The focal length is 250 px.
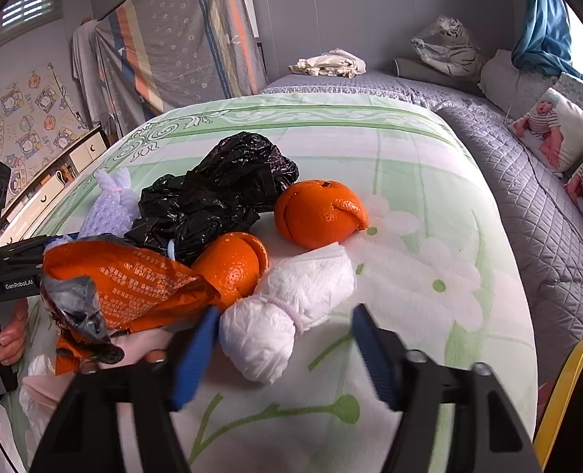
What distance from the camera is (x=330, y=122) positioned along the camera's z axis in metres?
0.33

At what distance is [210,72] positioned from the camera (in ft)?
4.85

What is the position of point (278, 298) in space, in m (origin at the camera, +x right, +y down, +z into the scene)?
(-0.006, 0.028, 0.109)

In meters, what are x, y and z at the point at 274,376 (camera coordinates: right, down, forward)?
(-0.007, 0.063, 0.098)

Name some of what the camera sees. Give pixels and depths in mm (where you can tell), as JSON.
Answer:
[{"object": "yellow-rimmed bin", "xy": [567, 404]}, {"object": "orange snack wrapper", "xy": [127, 288], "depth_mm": 100}, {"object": "white tissue wad", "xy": [283, 308], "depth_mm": 105}, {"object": "grey quilt", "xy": [527, 176]}]

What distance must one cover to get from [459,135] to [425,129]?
60.4 cm

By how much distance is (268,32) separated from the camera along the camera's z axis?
1.56 meters

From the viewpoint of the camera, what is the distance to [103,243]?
9.1 cm

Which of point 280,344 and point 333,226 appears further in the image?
point 333,226

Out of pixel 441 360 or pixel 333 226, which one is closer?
pixel 441 360

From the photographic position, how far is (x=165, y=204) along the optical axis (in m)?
0.19

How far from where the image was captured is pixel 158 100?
1689 mm

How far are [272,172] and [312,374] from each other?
0.15 metres

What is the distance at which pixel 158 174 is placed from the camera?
11.49 inches

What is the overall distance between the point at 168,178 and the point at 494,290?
279 mm

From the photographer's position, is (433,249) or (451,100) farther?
(451,100)

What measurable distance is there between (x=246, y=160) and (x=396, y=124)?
0.24 meters

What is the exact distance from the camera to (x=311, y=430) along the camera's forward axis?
8.7cm
